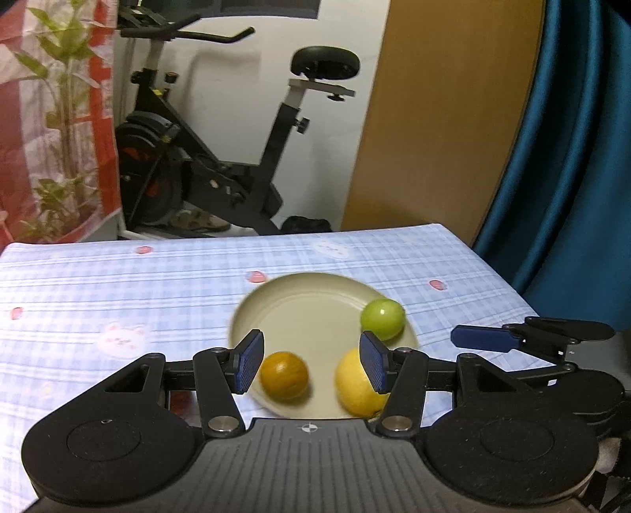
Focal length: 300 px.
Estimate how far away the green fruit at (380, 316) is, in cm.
32.0
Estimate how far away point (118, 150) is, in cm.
95.9
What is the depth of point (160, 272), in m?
0.358
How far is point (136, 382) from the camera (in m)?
0.077
